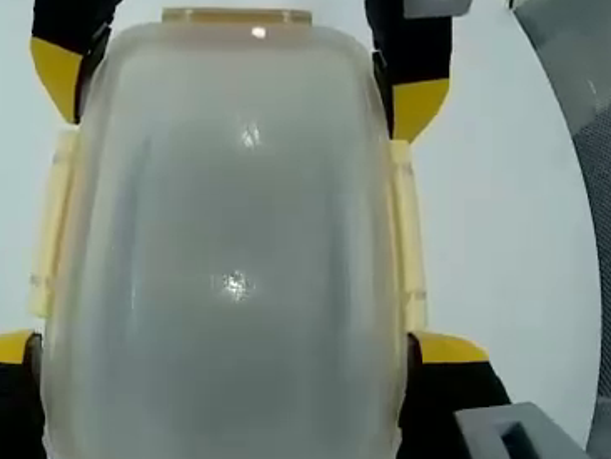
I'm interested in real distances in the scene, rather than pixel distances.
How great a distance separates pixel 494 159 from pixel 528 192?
0.036m

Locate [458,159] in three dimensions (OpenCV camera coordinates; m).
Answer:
(0.098, -0.040, 0.207)

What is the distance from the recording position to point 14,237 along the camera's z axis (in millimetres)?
148

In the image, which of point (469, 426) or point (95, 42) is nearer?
point (469, 426)

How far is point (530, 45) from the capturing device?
26.5 cm

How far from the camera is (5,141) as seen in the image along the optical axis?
6.25 inches

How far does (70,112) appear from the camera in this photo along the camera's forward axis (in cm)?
10.9

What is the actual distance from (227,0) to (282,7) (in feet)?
0.135

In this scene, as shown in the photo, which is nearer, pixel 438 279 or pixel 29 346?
pixel 29 346

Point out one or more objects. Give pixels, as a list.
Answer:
- food container [224,267]

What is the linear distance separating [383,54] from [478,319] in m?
0.155

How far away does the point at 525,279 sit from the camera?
0.194 m

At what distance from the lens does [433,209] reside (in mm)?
194

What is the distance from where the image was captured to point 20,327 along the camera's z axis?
0.451ft

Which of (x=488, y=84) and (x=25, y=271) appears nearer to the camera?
(x=25, y=271)

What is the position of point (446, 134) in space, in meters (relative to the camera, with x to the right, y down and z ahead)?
(0.093, -0.057, 0.211)

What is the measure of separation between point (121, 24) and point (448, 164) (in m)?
0.242

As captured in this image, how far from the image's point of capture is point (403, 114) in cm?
11.7
